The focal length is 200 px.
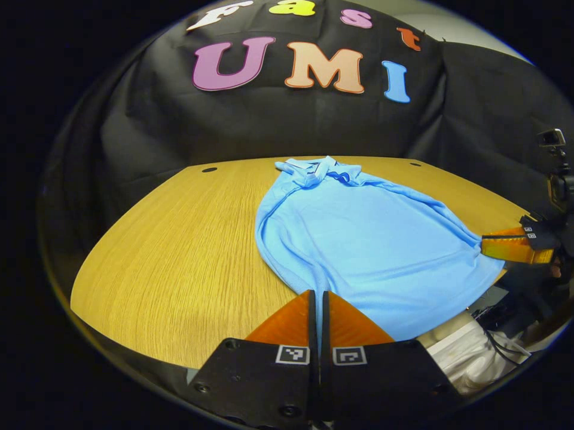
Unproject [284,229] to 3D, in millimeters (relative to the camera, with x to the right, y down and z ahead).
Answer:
(-3, 20, 242)

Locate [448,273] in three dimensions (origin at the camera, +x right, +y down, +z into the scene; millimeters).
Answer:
(165, 70, 138)

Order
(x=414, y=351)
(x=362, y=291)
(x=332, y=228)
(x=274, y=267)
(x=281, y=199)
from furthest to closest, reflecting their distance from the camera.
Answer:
1. (x=281, y=199)
2. (x=332, y=228)
3. (x=274, y=267)
4. (x=362, y=291)
5. (x=414, y=351)

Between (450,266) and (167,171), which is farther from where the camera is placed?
(167,171)

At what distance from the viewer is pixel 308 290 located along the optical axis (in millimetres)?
141

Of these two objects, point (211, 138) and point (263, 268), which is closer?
point (263, 268)

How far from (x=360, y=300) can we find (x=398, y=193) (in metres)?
0.29

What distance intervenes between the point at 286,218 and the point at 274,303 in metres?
0.14

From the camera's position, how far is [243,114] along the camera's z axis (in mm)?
607

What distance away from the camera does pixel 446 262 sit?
15.1cm

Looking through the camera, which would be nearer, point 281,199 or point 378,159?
point 281,199

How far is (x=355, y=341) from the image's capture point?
74 mm

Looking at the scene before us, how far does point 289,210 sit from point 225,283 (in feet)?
0.53

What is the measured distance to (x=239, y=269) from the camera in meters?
0.19

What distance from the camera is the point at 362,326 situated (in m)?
0.09

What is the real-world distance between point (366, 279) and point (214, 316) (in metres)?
0.14

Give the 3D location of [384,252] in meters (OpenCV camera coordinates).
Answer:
(0.107, 0.048, 0.189)

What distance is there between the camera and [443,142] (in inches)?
23.53

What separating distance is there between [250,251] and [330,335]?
14.8cm

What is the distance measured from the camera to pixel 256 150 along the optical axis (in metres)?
0.69

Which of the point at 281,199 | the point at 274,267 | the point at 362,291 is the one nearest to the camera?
the point at 362,291

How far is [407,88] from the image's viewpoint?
55.8 cm

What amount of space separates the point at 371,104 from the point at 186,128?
0.74m
